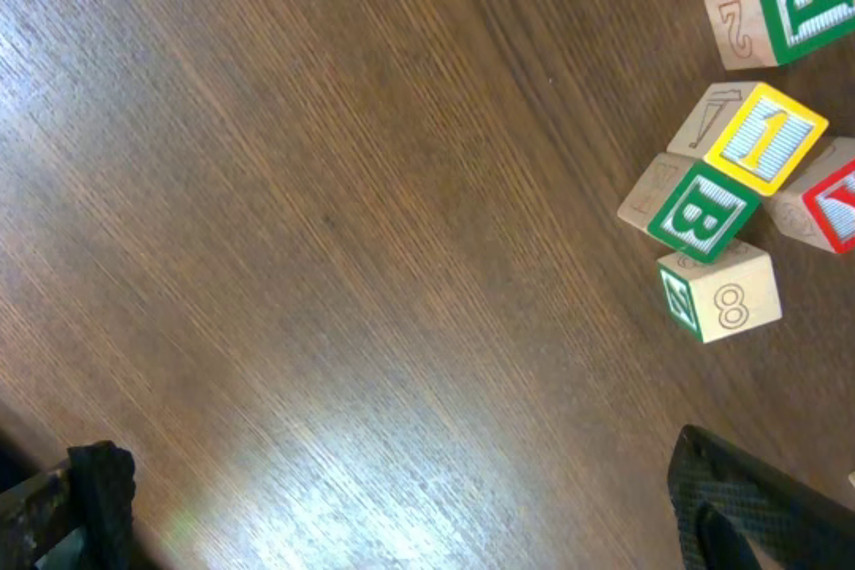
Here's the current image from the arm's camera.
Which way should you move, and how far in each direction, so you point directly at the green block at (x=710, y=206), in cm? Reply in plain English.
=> Depth aside, aligning with the green block at (x=710, y=206) needs a move of 11.9 cm to the right and 1.6 cm up.
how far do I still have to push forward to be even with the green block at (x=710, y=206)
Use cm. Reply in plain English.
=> Only counting the approach direction, the green block at (x=710, y=206) is forward of the fingertip plane by 11.0 cm.
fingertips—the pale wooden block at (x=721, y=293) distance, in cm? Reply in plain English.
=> Right now, the pale wooden block at (x=721, y=293) is 16.9 cm from the gripper tips.
